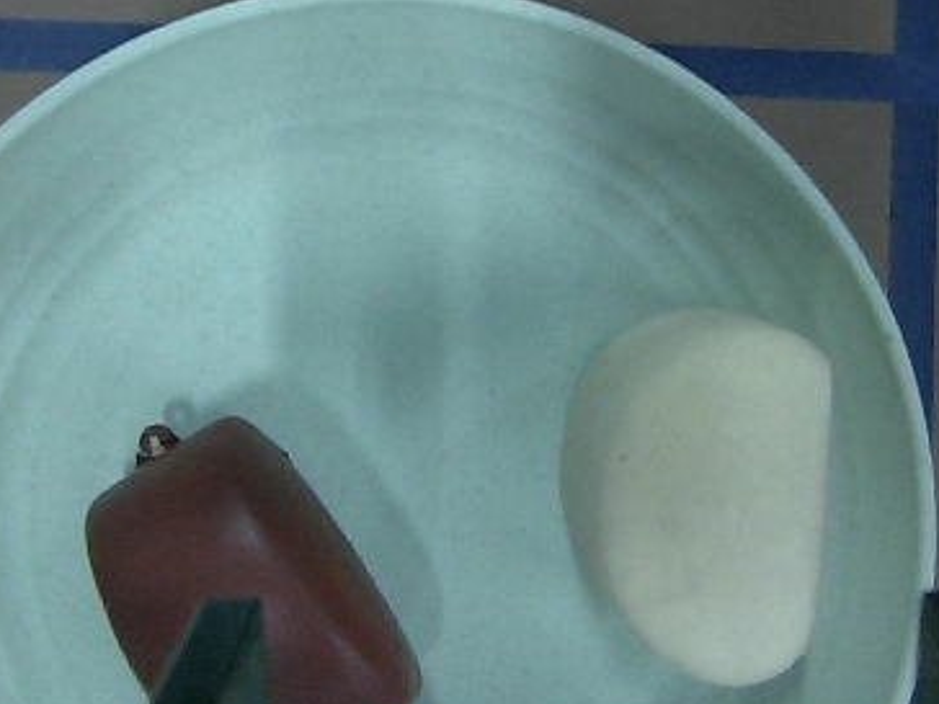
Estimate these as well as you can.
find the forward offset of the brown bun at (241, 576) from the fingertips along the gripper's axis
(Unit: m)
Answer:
0.037
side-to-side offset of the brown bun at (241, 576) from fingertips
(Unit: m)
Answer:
left 0.054
